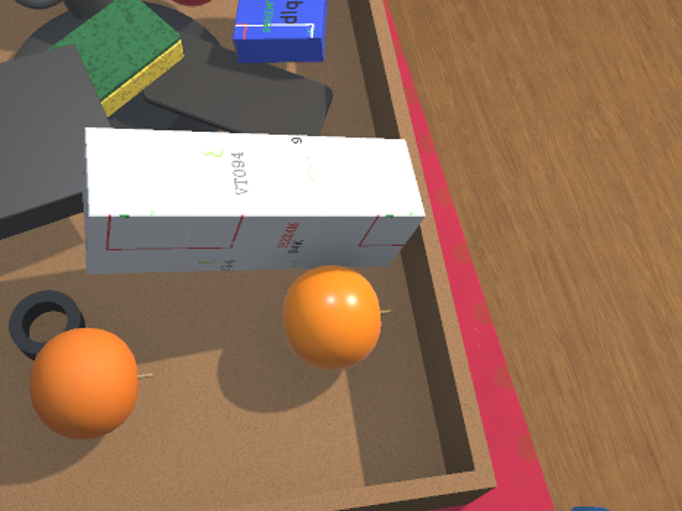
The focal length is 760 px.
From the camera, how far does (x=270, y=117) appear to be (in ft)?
2.14

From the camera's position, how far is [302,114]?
65.9 cm

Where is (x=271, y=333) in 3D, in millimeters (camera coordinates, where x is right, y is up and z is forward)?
(-54, -60, 590)

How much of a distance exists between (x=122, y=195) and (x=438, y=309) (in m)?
0.23

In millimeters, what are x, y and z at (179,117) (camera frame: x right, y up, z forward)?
(-140, 119, 665)

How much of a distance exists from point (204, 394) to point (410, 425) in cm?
15.5

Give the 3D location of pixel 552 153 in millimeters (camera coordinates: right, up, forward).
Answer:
(425, 206, 1540)

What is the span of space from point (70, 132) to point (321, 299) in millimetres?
218

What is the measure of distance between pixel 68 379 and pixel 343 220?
0.20 m

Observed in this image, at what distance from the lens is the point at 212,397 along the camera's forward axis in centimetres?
56.3

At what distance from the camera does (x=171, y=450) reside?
543 millimetres

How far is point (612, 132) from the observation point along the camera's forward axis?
1.58 meters

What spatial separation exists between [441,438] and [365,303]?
11.9 centimetres

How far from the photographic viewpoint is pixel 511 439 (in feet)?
1.88

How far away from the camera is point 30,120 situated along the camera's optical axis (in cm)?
54.8

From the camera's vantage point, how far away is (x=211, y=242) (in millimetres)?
499

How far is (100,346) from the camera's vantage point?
1.643 feet
